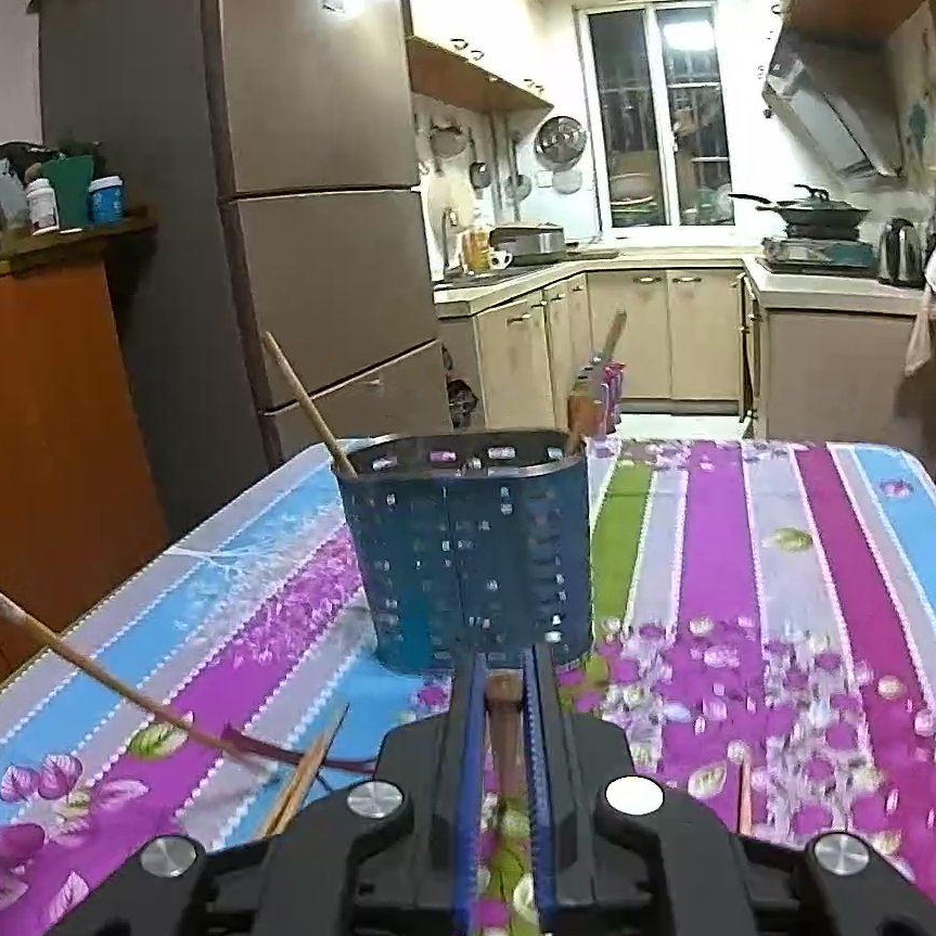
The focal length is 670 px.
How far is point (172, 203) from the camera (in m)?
0.928
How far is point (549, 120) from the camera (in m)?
3.167
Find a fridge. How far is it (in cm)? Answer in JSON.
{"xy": [232, 45], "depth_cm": 78.8}
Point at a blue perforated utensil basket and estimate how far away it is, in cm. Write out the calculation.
Position in the image: (468, 529)
Opposite edges: (358, 558), (589, 541)
Apparent size = √((589 − 358)² + (558 − 541)²) = 232 px
Real size ≈ 14.1 cm
Depth = focal length × real size ÷ apparent size = 670 × 14.1 ÷ 232 = 40.7 cm
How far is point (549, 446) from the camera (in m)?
0.417
